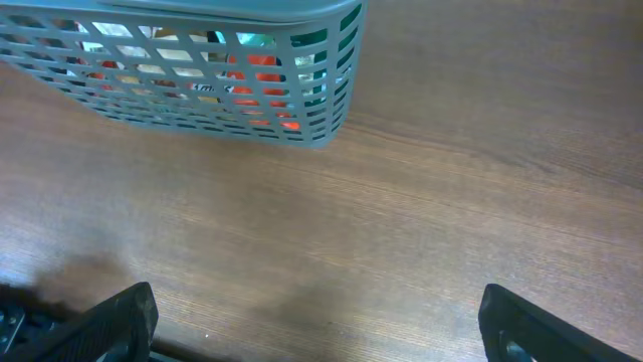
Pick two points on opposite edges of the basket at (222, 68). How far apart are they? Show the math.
Actual span ≈ 32.8 cm
Edges: (26, 73), (355, 73)
Span in the image = 355 - 26 = 329 px
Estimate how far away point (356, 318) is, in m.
0.373
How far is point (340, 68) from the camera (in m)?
0.266
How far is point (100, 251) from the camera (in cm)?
42.4
